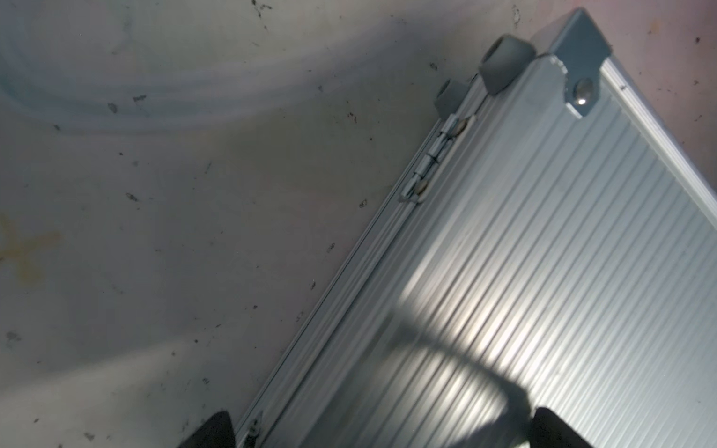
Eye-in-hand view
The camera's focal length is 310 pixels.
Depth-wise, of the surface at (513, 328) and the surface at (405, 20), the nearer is the surface at (513, 328).
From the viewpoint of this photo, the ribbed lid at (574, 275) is 8.6 centimetres away.
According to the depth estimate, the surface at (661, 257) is 9.5 centimetres from the camera.
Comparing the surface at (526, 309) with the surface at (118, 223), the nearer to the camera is the surface at (526, 309).
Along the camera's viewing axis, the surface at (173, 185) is 12.1 centimetres out.
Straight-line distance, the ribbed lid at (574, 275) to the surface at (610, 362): 3.1 centimetres.
